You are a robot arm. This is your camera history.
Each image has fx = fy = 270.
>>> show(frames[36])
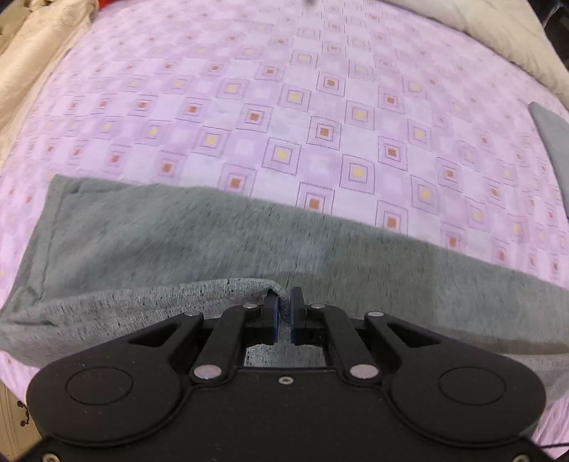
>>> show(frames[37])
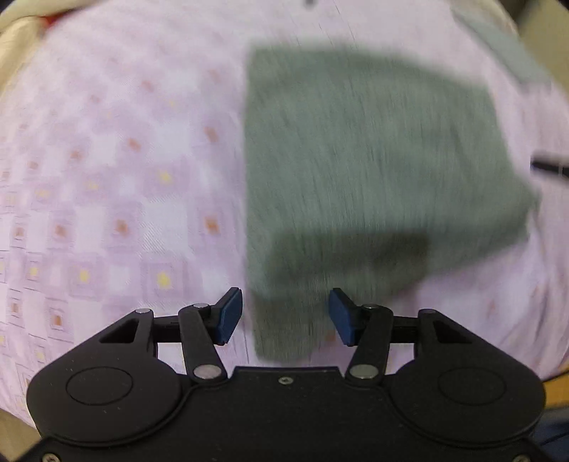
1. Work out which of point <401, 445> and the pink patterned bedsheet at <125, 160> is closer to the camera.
Point <401, 445>.
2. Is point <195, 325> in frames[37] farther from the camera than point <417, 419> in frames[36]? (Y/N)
Y.
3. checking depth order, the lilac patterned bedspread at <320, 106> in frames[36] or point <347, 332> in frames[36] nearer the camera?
Point <347, 332> in frames[36].
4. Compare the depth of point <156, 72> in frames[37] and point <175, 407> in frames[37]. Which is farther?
Point <156, 72> in frames[37].
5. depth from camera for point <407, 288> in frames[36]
Roughly 23.5 cm.
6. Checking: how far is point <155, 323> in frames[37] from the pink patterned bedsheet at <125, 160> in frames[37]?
Roughly 17.0 cm.
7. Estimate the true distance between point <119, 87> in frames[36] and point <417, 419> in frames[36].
Roughly 46.9 cm.
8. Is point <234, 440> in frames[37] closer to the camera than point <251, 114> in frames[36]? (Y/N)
Y.
